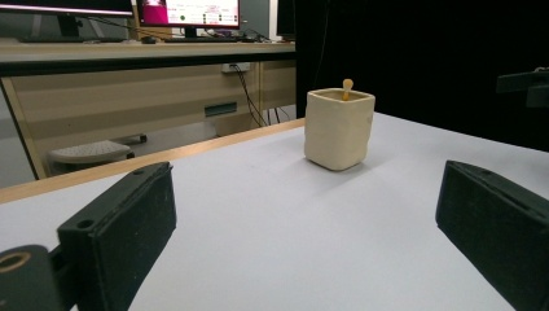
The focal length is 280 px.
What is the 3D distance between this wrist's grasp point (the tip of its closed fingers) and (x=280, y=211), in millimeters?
222

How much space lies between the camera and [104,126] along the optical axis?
51.83 inches

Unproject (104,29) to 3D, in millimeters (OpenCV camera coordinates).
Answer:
(-1086, -805, 1773)

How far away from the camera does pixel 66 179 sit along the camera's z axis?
42.3 centimetres

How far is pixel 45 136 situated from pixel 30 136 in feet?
0.163

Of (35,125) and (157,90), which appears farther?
(157,90)

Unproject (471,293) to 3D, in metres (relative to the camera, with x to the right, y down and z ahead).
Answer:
(0.159, 0.112, 0.226)

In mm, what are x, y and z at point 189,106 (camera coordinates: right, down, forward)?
(-470, -269, 1549)

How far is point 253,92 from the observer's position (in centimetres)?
176.7

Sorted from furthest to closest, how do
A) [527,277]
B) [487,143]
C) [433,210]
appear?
[487,143] > [433,210] > [527,277]

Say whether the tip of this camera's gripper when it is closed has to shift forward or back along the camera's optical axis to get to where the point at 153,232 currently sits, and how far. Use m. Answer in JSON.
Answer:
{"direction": "back", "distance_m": 0.033}

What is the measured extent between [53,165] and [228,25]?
1401mm

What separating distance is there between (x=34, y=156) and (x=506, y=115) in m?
1.778

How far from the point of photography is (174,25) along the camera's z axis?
5.530ft

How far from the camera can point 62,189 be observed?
0.362 meters

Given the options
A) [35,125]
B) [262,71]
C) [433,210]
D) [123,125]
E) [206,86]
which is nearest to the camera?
[433,210]

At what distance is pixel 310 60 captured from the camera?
1.575 m

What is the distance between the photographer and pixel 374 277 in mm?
240

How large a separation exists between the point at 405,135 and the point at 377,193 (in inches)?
10.58

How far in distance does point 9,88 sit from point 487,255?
1477mm

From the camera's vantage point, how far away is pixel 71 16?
4.638 feet

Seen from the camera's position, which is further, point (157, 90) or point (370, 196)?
point (157, 90)

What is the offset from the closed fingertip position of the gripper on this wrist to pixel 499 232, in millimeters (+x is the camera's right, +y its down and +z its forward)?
(47, 12, -43)

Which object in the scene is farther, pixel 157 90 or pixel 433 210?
pixel 157 90

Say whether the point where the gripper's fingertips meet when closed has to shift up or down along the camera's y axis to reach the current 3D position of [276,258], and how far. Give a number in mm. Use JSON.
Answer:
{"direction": "down", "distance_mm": 87}

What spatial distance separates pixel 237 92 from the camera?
170.3cm

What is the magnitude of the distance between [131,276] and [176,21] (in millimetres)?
1903
